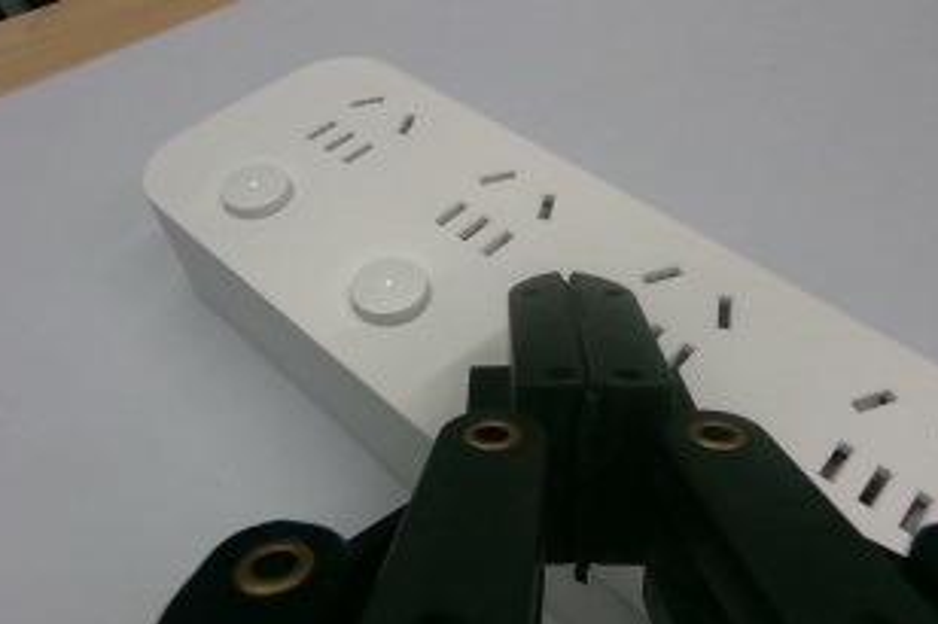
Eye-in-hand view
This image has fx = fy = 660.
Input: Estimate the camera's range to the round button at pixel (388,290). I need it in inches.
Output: The camera is 4.8 inches from the round button at pixel (388,290).
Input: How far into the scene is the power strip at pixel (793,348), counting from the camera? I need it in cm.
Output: 11.7 centimeters or so.
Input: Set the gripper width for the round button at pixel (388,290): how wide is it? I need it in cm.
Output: Looks like 1.4 centimeters.
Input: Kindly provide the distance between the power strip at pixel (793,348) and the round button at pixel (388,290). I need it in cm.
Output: 7.4 centimeters
